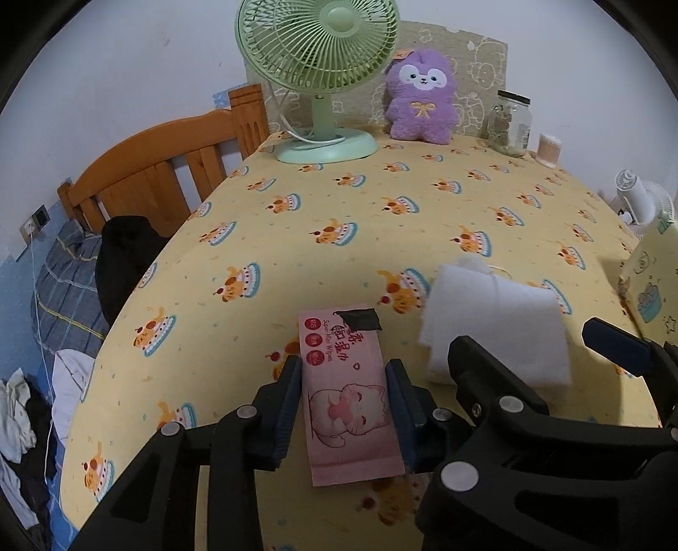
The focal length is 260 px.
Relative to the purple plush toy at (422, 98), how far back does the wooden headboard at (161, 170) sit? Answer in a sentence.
With the purple plush toy at (422, 98) set to zero depth, the wooden headboard at (161, 170) sits at 17.8 cm.
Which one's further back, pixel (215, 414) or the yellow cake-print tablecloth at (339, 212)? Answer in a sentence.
Out of pixel (215, 414) and the yellow cake-print tablecloth at (339, 212), the one further from the camera is the yellow cake-print tablecloth at (339, 212).
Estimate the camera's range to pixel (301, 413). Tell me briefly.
Pixel (301, 413) appears at a camera distance of 11.6 cm.
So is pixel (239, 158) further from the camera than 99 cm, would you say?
no
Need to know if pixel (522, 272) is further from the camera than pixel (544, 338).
yes
